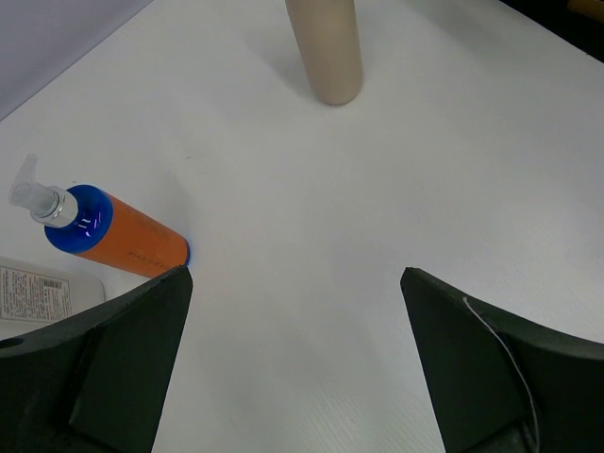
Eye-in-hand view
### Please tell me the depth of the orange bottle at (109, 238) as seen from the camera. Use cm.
28.7

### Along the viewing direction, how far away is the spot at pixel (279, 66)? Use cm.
45.4

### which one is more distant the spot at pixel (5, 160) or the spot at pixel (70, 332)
spot at pixel (5, 160)

